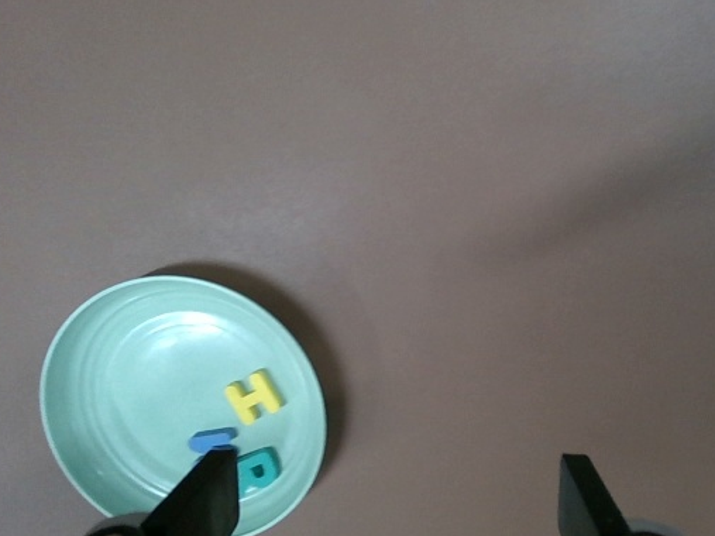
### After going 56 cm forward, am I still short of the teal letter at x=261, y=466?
No

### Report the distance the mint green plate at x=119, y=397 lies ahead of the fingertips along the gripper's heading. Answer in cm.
22.9

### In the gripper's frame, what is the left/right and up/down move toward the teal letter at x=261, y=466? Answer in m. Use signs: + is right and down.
(-0.118, 0.100)

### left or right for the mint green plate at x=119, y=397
left

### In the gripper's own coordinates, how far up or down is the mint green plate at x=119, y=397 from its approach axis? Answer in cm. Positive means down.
4.8

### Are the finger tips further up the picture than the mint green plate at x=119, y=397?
No

